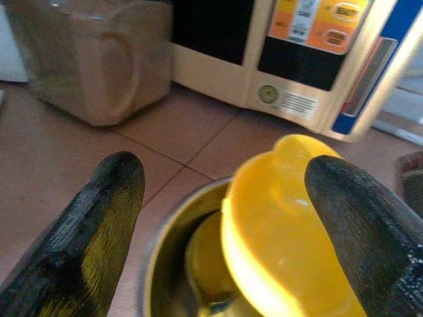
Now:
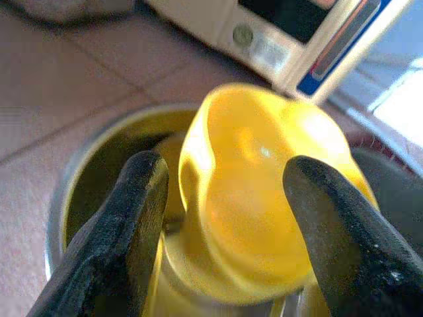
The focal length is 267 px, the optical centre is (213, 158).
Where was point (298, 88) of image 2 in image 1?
[333, 129]
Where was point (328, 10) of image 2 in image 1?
[344, 55]
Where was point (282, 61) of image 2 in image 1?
[311, 109]
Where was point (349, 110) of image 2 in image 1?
[398, 132]
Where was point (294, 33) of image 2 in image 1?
[315, 84]
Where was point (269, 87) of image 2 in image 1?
[305, 132]
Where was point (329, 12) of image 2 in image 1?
[346, 56]
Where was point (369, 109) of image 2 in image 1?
[422, 122]
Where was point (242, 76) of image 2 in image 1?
[276, 127]
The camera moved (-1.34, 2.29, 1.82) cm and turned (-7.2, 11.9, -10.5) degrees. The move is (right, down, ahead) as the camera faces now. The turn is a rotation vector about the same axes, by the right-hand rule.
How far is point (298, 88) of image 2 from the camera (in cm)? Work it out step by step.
In image 1: (333, 129)
Lens distortion: small
Corrected for the turn = (333, 129) rotated by (7.2, -11.9, 10.5) degrees = (279, 114)
Disparity in y = 114 - 88 = 26 px
Pixels from centre = 114 - 158 = -44 px
Depth = (focal length · move down - pixels from centre · move ahead) / disparity = (267 · 2.29 - (-44) · 1.82) / 26 = (611.43 - (-80.08)) / 26 = 691.51 / 26 = 26.6 cm
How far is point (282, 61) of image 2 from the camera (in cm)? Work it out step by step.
In image 1: (311, 109)
Lens distortion: small
Corrected for the turn = (311, 109) rotated by (7.2, -11.9, 10.5) degrees = (264, 91)
Disparity in y = 91 - 61 = 30 px
Pixels from centre = 91 - 158 = -67 px
Depth = (focal length · move down - pixels from centre · move ahead) / disparity = (267 · 2.29 - (-67) · 1.82) / 30 = (611.43 - (-121.94)) / 30 = 733.37 / 30 = 24.4 cm
